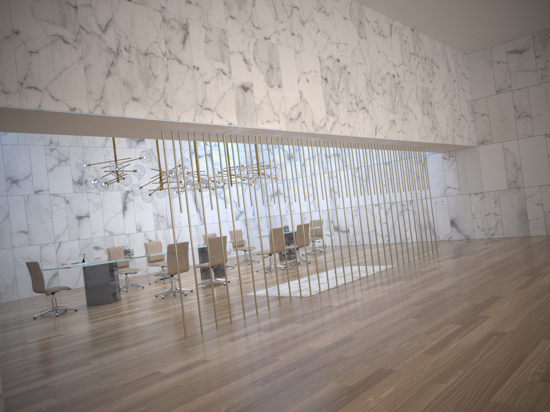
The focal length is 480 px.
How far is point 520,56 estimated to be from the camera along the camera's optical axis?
12016 mm

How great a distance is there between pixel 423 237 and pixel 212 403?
38.1ft

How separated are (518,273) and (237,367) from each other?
5.01 meters

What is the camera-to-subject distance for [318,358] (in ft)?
13.9

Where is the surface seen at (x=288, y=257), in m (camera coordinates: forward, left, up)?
(13.22, -0.38, -1.42)

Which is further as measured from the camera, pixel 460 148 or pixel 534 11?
pixel 460 148

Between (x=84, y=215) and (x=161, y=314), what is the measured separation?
6624mm

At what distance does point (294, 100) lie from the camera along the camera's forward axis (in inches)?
277

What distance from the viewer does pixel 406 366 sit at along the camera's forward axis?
12.4 ft

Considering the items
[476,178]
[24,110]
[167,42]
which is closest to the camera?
[24,110]

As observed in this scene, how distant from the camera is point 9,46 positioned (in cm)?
412

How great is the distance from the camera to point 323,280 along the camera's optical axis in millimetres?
8656

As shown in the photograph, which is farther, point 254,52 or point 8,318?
point 8,318

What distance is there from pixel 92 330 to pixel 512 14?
1033cm

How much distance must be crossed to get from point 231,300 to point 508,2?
8.01 m

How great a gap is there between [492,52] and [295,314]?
989 centimetres

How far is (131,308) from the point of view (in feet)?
26.7

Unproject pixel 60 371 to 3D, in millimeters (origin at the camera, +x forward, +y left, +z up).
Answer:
(4794, 2160, -1668)

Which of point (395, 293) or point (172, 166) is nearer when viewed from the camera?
point (395, 293)

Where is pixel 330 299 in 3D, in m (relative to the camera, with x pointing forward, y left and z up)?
(6.92, -0.81, -1.35)

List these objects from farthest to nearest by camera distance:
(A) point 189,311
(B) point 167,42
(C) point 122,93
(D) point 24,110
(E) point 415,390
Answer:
(A) point 189,311
(B) point 167,42
(C) point 122,93
(D) point 24,110
(E) point 415,390

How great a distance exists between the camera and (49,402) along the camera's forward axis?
3912 mm

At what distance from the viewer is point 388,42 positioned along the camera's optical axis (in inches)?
374
